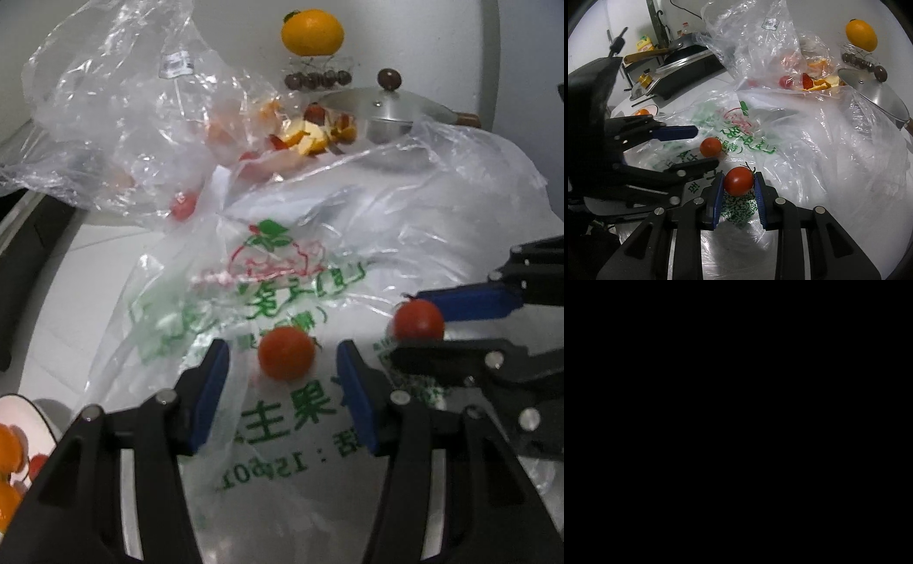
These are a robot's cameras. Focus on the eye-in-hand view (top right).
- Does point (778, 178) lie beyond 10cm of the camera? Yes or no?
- Yes.
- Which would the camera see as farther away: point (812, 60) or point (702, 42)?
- That would be point (702, 42).
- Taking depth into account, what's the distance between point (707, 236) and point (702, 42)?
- approx 50.2cm
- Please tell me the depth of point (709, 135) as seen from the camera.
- 20.4cm or so.
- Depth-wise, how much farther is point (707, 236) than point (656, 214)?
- 4.6cm, approximately.
